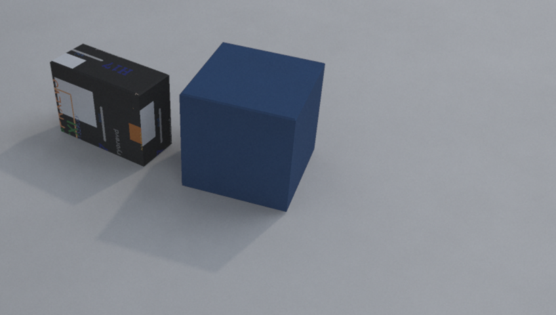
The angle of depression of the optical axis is 37°.
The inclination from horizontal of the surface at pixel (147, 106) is 90°.
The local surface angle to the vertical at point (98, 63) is 90°.
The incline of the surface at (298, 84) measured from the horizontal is 0°.
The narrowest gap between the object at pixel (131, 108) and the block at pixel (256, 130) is 20 mm.
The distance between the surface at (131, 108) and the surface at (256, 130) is 70 mm.
